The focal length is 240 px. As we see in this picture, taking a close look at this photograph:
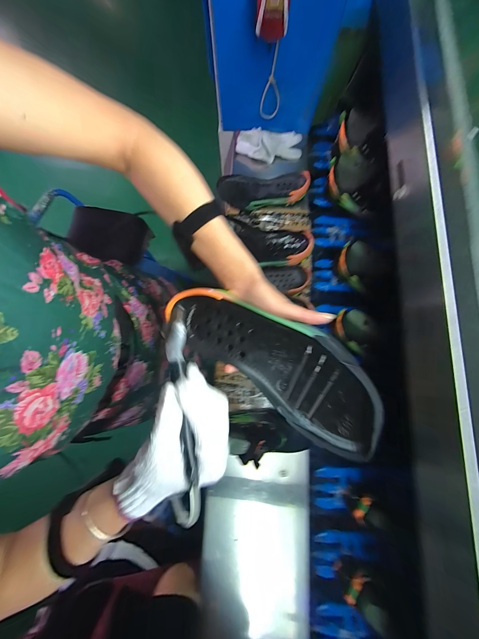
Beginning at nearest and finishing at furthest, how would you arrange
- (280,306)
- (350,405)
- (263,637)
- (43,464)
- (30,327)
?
(30,327) < (350,405) < (280,306) < (43,464) < (263,637)

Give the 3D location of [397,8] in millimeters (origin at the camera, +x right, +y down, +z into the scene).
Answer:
(303, -595, 461)

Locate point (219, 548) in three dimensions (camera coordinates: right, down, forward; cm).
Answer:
(-8.3, 94.7, 99.1)

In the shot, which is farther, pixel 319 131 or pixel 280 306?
pixel 319 131

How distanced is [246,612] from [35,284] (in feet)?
3.702

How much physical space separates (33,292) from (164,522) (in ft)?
2.940

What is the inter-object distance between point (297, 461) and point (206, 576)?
543 millimetres

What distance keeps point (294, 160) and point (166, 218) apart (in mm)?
619

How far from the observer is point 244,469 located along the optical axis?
41.93 inches

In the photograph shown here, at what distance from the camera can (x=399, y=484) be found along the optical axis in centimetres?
53.7

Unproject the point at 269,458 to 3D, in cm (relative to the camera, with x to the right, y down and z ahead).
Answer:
(14.1, 64.5, 111.3)

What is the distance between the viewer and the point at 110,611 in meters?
0.500

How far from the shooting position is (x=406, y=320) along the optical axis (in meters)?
0.565

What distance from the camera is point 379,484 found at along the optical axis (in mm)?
552

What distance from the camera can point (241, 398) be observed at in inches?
23.70

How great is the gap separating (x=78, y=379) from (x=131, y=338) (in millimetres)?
143

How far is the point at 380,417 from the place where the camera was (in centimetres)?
22.4

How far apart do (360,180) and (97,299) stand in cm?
69.0

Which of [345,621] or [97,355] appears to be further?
[345,621]

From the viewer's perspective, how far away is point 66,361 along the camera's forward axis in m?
0.216

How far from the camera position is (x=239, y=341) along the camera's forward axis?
0.304 metres

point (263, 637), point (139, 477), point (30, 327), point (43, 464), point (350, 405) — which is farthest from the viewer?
point (263, 637)
